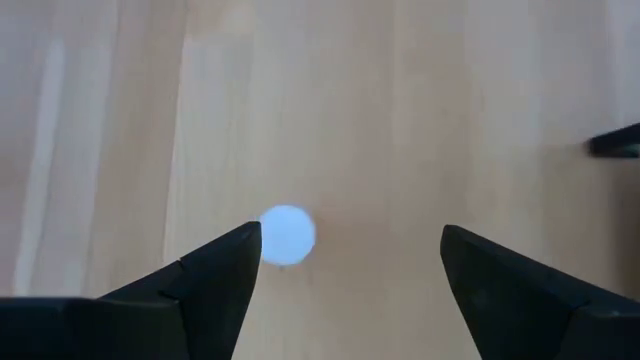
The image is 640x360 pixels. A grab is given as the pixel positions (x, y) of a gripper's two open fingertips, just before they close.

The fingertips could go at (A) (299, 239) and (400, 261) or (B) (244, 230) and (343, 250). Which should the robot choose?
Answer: B

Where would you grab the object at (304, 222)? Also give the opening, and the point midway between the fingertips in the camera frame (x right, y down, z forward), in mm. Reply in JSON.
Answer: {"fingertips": [[256, 234], [337, 232]], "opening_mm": 42, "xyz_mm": [-14, 26, 168]}

